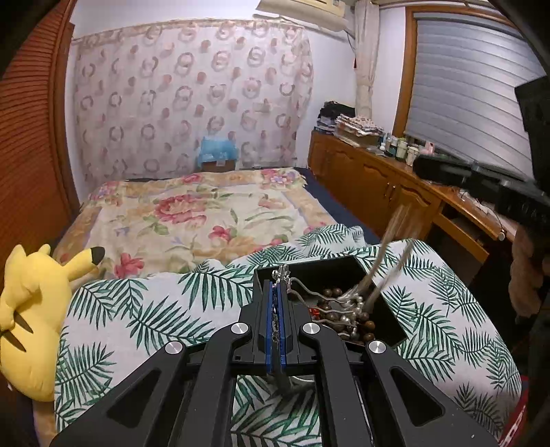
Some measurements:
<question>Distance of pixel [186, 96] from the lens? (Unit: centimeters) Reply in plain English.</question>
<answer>From the lens, pixel [186, 96] is about 143.1 cm away.</answer>
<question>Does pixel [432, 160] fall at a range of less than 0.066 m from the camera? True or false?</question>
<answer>false</answer>
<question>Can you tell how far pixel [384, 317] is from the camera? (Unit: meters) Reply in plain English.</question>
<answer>Relative to the camera, pixel [384, 317] sits at a depth of 0.197 m.</answer>
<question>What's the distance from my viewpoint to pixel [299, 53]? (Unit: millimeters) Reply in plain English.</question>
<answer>Along the camera's viewing axis, pixel [299, 53] is 1472 mm out.</answer>
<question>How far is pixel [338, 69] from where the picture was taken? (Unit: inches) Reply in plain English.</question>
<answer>In camera coordinates, pixel [338, 69] has a depth of 65.7 in.</answer>
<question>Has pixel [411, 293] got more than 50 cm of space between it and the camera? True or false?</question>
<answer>false</answer>
